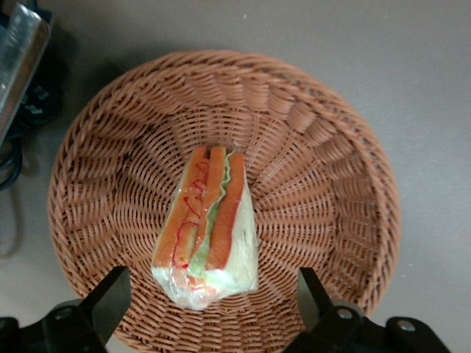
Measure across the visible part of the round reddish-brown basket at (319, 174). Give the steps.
Physical size ~ 28.3 cm
Edge pixels: (48, 201), (397, 201)
Size in the image = 397 - 48 = 349 px
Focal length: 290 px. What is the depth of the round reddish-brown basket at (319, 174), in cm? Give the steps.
Depth = focal length * physical size / size in the image = 290 * 28.3 / 349 = 23.5 cm
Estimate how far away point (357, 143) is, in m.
0.203
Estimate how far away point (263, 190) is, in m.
0.261
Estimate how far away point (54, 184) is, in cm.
23.7
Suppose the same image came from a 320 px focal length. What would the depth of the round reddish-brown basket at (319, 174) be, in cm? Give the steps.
Depth = focal length * physical size / size in the image = 320 * 28.3 / 349 = 25.9 cm
